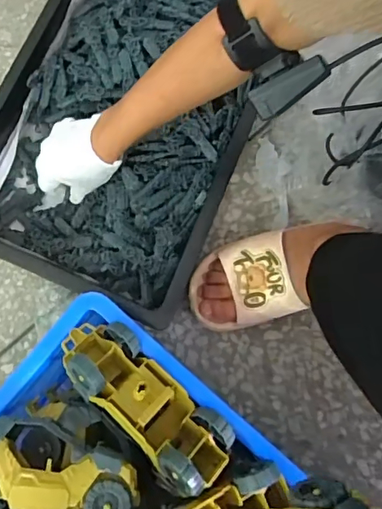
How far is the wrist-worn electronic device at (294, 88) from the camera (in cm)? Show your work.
Opposite edges: (255, 110), (324, 61)
Real size ~ 7.3 cm
Size in pixels = sqrt((324 - 255)**2 + (110 - 61)**2) = 85 px
Focal length ~ 490 px
Distance from the camera = focal length * real size / size in pixels = 490 * 7.3 / 85 = 42.1 cm
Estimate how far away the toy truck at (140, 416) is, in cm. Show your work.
Opposite edges: (71, 330), (213, 485)
Real size ~ 18.5 cm
Size in pixels = sqrt((213 - 71)**2 + (485 - 330)**2) = 210 px
Distance from the camera = focal length * real size / size in pixels = 490 * 18.5 / 210 = 43.2 cm
